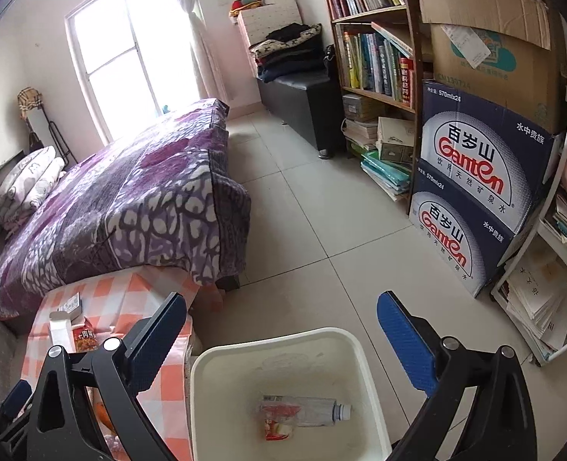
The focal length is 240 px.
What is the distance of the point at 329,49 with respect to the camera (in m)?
0.761

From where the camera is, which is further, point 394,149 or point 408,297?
point 394,149

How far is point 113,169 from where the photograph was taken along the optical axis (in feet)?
2.342

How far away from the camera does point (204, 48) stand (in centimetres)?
160.3

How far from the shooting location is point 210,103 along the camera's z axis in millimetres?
1257

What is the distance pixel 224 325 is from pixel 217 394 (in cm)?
31.7

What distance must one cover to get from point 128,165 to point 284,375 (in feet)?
2.674

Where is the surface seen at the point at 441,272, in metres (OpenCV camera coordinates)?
(0.455, 0.121, 0.560)

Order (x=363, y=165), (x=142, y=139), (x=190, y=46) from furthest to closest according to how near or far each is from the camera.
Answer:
(x=190, y=46)
(x=142, y=139)
(x=363, y=165)

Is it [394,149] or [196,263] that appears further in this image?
[394,149]

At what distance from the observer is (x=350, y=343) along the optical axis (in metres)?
0.260

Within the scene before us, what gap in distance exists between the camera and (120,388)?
0.138 feet

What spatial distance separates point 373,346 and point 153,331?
53.0 cm

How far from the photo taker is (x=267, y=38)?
4.308 ft

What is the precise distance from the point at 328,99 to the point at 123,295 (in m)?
1.013

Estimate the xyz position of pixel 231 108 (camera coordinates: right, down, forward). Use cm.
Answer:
(-52.5, -122.2, 211.0)

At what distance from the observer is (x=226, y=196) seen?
1.653ft

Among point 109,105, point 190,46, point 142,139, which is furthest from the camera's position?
point 109,105

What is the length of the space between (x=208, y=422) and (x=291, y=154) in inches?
48.78

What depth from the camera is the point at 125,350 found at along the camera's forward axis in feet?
0.199

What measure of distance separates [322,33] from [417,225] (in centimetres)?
142.8

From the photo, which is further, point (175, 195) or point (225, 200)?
point (225, 200)

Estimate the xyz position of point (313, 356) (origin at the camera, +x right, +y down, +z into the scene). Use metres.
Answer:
(0.045, 0.191, 0.318)
